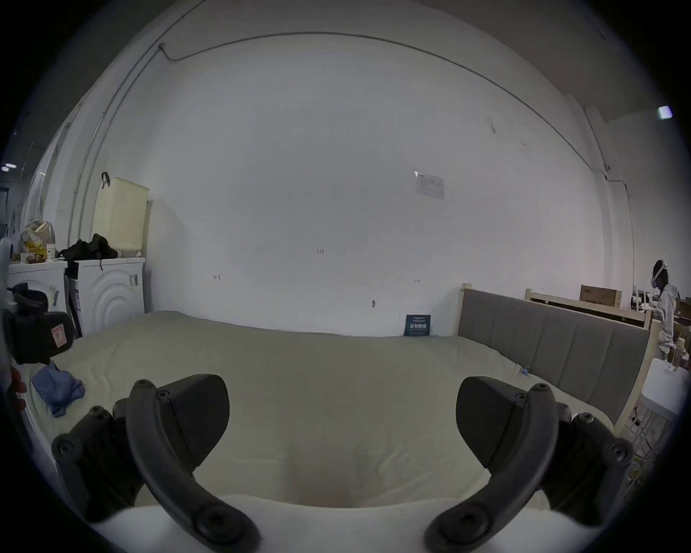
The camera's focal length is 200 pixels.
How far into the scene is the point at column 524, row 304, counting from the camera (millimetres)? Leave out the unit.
673
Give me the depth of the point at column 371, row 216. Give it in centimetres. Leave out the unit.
117.1
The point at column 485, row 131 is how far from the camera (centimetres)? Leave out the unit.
117.5
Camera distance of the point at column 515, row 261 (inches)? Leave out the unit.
50.4
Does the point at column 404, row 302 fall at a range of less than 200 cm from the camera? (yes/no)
Yes
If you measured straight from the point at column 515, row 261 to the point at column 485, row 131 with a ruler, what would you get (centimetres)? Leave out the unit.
113.6
